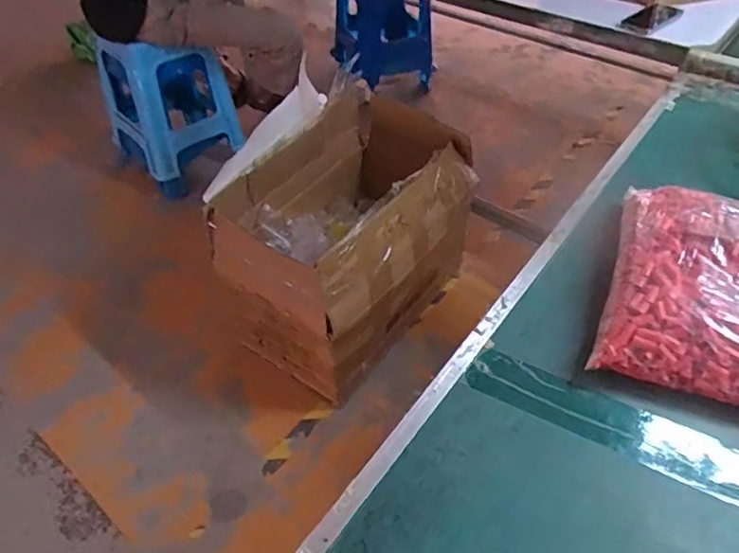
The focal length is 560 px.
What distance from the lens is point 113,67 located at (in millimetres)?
1863

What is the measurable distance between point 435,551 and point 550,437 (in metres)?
0.16

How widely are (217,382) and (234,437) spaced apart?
6.79 inches

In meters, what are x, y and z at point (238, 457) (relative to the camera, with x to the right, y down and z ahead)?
(-0.316, 0.437, 1.344)

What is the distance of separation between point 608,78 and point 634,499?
2.41 metres

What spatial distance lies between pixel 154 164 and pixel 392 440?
1.82 metres

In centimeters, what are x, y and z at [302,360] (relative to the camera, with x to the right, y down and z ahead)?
(-16.8, 21.1, 140.7)

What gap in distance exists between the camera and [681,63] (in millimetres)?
1136

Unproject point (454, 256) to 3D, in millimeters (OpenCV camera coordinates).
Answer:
(254, -61, 1674)

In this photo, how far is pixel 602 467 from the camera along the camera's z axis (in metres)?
0.53

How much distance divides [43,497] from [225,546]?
0.44 meters

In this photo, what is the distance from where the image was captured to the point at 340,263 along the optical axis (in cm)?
116.7

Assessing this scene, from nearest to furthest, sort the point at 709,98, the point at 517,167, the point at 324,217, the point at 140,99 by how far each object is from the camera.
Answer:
the point at 709,98 < the point at 324,217 < the point at 140,99 < the point at 517,167

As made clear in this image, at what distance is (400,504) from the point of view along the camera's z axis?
0.51 meters

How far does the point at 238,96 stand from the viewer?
218.3 centimetres

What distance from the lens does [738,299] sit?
0.59m

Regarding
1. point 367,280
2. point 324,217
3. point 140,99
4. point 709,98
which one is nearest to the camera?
point 709,98

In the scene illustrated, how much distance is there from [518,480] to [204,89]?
6.281 feet

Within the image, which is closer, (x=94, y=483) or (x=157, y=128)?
(x=94, y=483)

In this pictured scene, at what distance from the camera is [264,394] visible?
1415 mm

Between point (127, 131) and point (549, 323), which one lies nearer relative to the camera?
point (549, 323)

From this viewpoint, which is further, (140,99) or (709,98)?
(140,99)

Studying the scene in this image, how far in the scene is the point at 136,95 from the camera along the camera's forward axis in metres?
1.95
